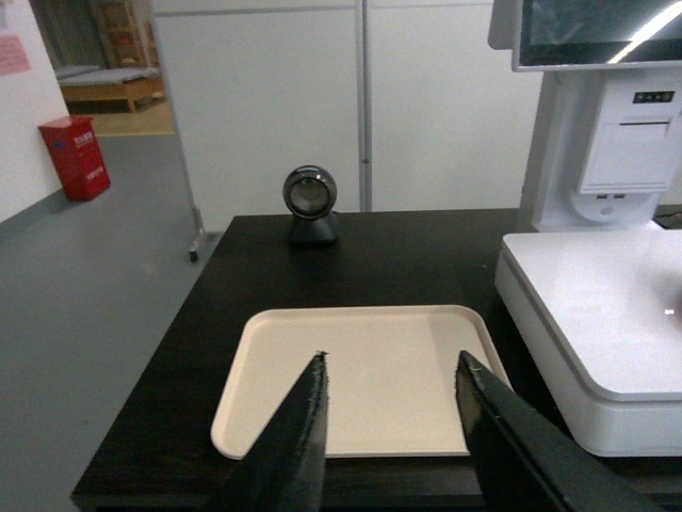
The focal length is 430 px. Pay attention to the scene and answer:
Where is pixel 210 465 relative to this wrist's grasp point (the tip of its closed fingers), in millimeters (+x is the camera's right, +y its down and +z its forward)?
(-139, 163, 294)

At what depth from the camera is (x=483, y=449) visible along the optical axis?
84mm

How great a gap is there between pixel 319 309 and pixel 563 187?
0.39 m

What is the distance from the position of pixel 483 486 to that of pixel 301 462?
0.04 metres

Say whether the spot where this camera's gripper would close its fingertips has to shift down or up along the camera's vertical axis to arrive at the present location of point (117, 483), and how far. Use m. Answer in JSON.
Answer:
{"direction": "down", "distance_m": 0.174}

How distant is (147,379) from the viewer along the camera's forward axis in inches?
19.13

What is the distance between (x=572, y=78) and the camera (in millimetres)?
550

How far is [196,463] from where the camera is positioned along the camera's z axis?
0.40m

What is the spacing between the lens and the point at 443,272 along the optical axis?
663mm

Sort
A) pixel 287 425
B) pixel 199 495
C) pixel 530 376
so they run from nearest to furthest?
pixel 287 425
pixel 199 495
pixel 530 376

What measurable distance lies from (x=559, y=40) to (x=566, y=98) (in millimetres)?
101

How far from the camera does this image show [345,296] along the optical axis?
24.43 inches

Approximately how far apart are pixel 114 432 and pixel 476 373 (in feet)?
1.49

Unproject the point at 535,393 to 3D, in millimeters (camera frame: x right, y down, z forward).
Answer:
(193, 134, 447)

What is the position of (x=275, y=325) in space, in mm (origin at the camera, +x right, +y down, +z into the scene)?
(-99, 79, 562)

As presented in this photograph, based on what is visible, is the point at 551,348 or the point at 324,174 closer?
the point at 551,348

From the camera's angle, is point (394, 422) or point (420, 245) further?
point (420, 245)

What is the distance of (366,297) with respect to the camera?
0.62 metres

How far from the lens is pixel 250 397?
459 millimetres

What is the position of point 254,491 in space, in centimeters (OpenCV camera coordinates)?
(-1.4, 3.3, 6.2)

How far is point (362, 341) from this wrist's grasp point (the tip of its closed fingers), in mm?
437

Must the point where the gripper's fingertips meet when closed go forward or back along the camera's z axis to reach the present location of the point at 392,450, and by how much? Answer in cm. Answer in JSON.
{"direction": "forward", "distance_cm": 29.5}

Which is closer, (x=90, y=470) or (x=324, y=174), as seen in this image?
(x=90, y=470)

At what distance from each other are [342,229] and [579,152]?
0.40 m

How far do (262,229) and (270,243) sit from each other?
60 mm

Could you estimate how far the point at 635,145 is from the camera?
55.3 cm

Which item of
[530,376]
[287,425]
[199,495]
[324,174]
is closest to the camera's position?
[287,425]
